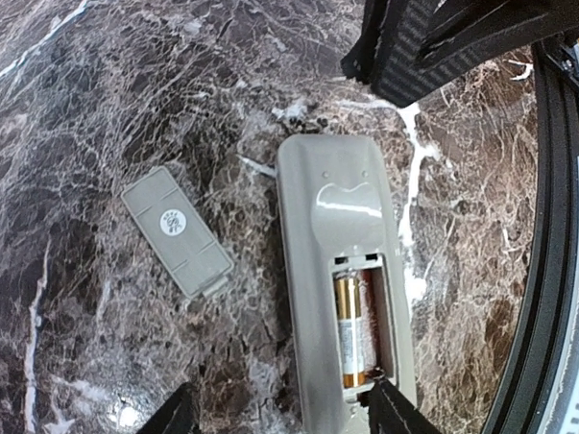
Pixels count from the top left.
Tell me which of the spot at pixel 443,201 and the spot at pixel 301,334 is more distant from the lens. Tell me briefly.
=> The spot at pixel 443,201, I'd say.
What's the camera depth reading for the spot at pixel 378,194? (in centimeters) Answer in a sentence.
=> The depth is 13.2 centimeters.
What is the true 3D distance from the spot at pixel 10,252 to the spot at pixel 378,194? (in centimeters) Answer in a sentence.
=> My estimate is 17.0 centimeters.
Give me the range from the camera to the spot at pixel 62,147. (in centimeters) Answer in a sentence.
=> It's roughly 13.1 centimeters from the lens.
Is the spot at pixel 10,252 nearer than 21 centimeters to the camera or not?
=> yes
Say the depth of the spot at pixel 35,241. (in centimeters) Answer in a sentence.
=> It's 11.8 centimeters away.
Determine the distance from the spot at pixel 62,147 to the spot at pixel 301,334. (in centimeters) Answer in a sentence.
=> I'd say 13.9 centimeters.
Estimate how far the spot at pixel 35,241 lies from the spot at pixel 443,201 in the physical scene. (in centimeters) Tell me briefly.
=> Just about 20.4 centimeters.
